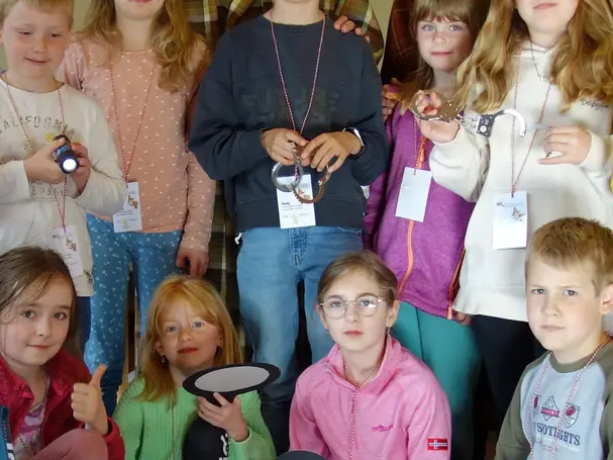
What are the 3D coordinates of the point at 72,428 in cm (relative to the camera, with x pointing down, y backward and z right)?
(47, -262, -56)

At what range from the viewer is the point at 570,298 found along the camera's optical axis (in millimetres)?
2449

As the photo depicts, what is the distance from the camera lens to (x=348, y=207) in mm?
3023

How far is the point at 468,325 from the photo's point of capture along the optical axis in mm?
2994

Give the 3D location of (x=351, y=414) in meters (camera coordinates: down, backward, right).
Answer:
(0.45, -2.76, 0.11)

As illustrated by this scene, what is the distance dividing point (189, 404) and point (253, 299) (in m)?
0.35

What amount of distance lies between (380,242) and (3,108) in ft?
3.64

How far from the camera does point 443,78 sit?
3151mm

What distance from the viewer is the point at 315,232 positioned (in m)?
3.01

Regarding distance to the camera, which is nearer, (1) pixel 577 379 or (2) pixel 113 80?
(1) pixel 577 379

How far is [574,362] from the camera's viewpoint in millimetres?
2483

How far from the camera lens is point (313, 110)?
305 centimetres

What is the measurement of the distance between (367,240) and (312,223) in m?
0.34

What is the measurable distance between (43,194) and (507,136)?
4.00 feet

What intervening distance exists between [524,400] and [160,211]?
3.86ft

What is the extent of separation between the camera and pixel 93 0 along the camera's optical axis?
323 cm

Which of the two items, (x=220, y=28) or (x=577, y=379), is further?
(x=220, y=28)

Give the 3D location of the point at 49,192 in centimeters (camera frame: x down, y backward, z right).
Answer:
(-10, -296, -69)

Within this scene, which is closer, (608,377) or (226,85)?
(608,377)

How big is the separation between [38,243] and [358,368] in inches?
35.6

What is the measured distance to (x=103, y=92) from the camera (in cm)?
319
